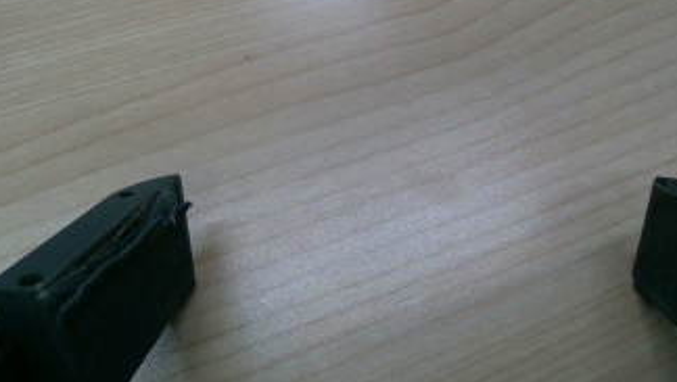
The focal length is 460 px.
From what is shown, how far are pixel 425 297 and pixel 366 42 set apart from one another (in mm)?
69

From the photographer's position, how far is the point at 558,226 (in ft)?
0.32

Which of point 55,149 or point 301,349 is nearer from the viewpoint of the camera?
point 301,349

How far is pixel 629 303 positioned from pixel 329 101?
0.08m

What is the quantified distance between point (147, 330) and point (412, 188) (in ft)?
0.20

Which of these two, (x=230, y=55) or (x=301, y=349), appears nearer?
(x=301, y=349)

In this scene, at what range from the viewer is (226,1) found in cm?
13.1

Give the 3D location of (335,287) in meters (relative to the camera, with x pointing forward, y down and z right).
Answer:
(0.097, 0.020, 0.000)

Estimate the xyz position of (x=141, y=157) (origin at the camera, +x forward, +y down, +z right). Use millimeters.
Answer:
(112, -8, -47)

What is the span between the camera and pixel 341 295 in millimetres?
96

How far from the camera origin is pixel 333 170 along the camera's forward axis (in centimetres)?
10.7

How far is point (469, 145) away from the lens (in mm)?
108

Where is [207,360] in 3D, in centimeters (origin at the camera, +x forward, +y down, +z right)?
(9.3, 3.4, -2.6)

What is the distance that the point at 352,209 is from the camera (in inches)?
4.06

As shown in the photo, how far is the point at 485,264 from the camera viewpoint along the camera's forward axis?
96mm

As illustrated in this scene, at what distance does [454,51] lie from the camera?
0.12 m

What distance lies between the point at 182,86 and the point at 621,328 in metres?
0.12

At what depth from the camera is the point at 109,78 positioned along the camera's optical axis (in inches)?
4.81

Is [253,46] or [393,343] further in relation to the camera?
[253,46]

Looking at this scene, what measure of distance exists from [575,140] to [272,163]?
0.07 metres

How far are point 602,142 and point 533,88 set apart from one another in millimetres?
21
